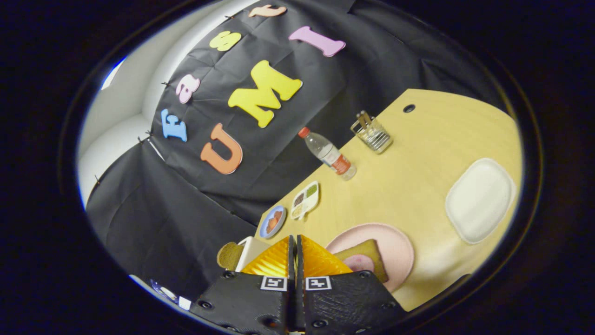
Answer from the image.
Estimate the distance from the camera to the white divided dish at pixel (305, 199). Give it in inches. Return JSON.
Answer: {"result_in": 24.4}
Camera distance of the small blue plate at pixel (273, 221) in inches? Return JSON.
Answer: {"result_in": 26.7}
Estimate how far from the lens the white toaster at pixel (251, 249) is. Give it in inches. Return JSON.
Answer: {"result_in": 11.7}
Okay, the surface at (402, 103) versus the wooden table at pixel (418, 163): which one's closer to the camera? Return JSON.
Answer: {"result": "wooden table at pixel (418, 163)"}
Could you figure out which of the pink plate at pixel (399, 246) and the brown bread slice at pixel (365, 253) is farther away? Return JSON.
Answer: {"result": "brown bread slice"}
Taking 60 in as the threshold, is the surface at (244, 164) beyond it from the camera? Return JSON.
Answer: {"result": false}
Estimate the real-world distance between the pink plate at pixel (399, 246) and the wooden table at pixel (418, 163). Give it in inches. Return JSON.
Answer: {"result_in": 9.1}
